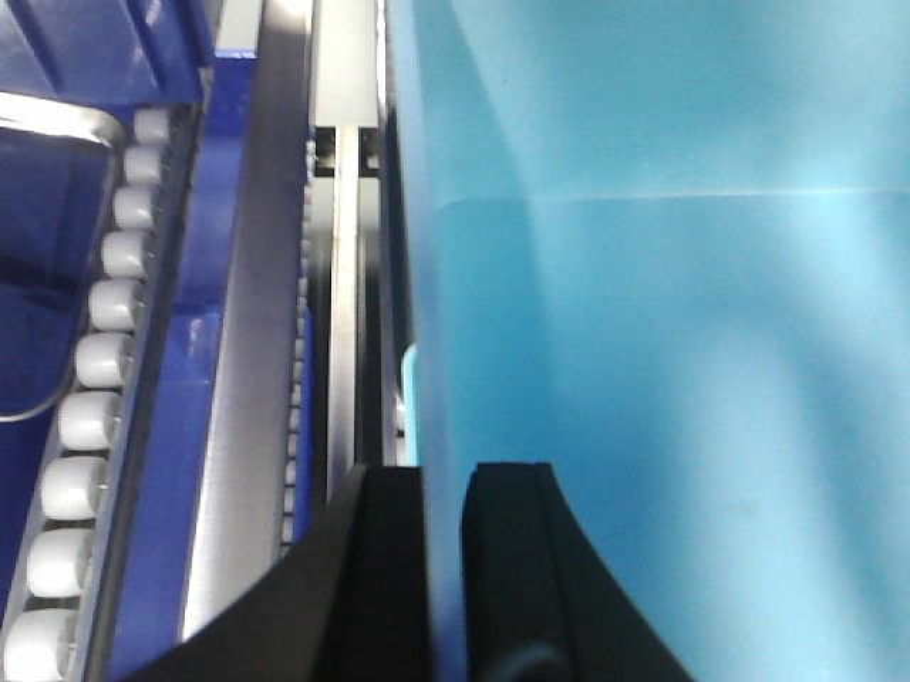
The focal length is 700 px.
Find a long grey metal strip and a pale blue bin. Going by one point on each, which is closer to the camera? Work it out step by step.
Long grey metal strip: at (238, 515), depth ≈ 31.3 cm
Pale blue bin: at (656, 191), depth ≈ 22.3 cm
Comparison: 22.3 < 31.3
Closer: pale blue bin
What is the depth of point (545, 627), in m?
0.076
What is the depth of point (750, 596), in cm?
18.7
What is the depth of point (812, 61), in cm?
19.5
